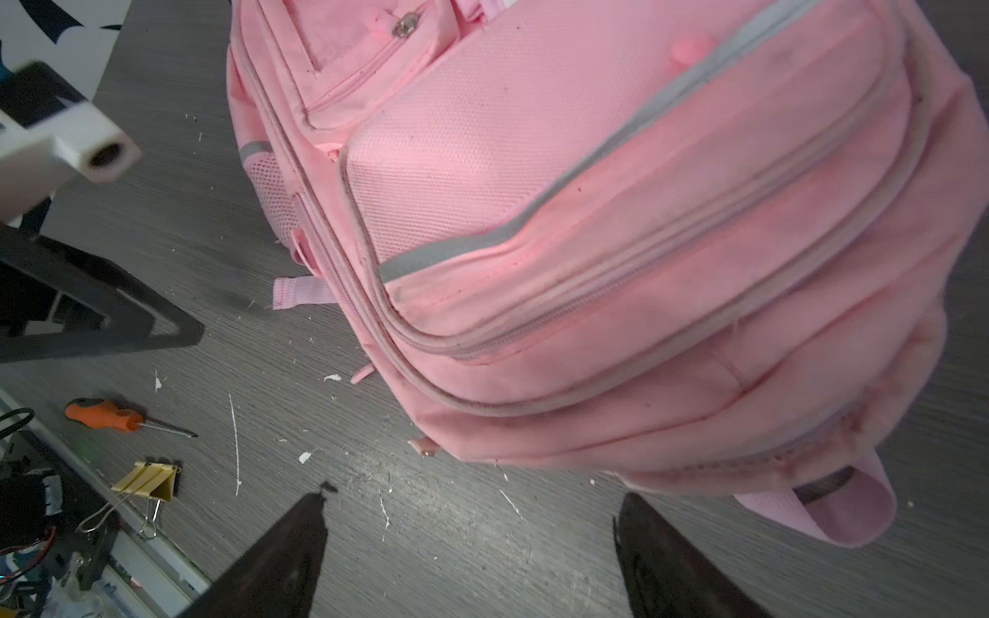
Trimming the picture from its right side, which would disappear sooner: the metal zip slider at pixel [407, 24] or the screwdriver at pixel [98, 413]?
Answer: the metal zip slider
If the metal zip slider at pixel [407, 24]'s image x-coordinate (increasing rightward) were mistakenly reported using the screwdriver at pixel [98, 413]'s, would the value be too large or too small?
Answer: too small
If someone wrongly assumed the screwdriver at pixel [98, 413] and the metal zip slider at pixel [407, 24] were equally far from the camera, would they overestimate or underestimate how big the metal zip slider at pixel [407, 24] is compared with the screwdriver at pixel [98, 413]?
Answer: overestimate
